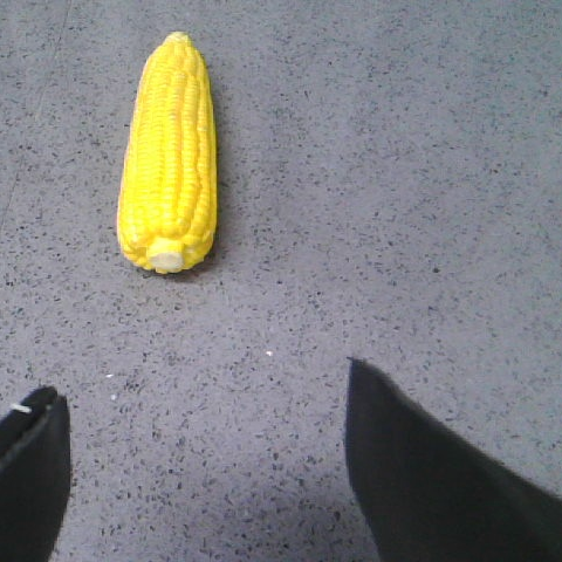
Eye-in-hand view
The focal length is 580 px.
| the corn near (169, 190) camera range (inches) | 11.0 |
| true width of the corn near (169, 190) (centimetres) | 4.7 |
